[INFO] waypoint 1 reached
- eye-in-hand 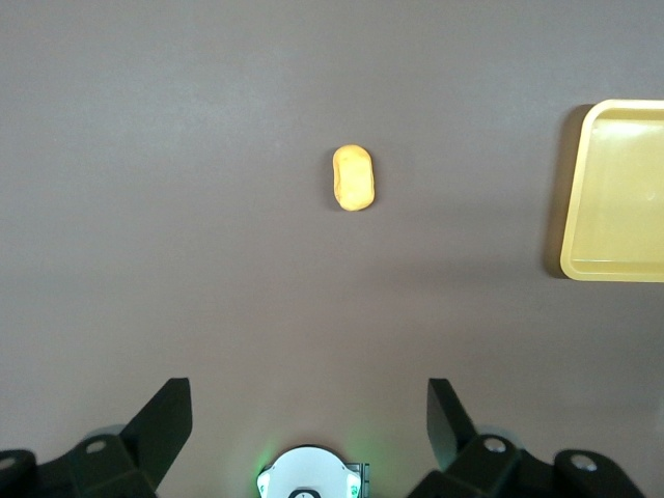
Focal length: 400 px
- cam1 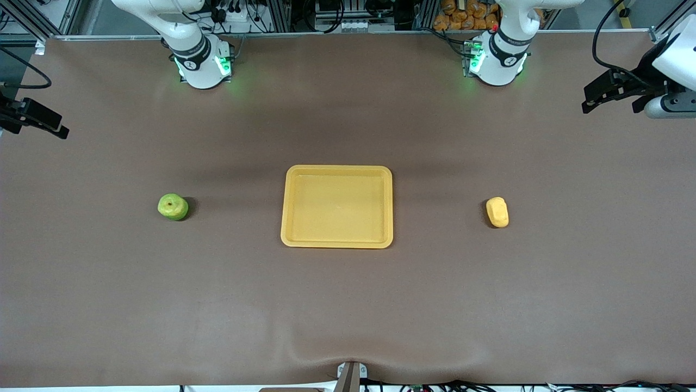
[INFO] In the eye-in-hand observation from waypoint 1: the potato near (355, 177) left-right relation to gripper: right
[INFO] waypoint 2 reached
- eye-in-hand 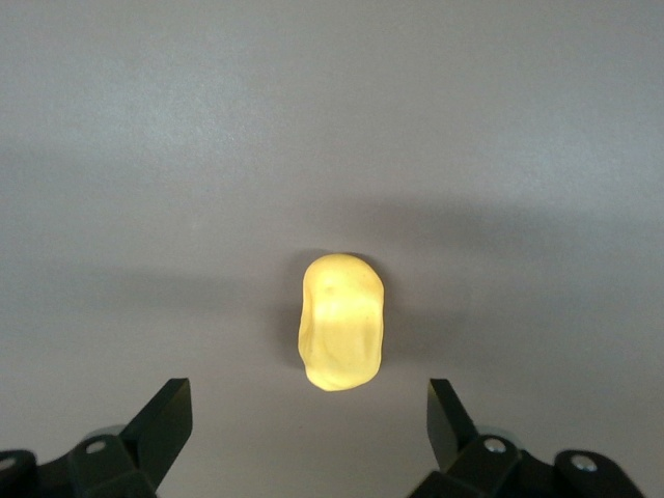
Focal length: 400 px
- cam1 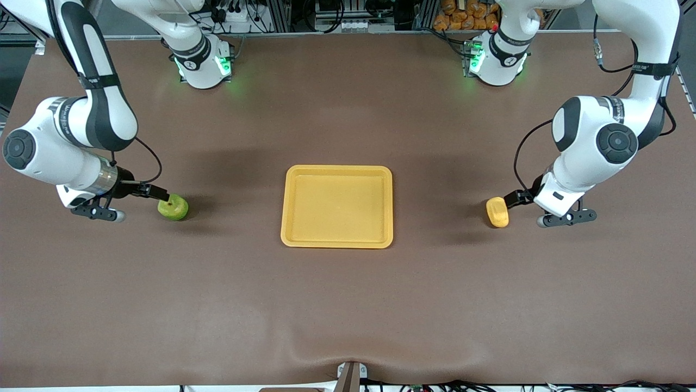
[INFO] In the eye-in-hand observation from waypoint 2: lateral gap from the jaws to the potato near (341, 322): right: 0.014 m
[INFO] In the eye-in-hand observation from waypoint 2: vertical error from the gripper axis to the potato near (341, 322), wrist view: up: 0.016 m
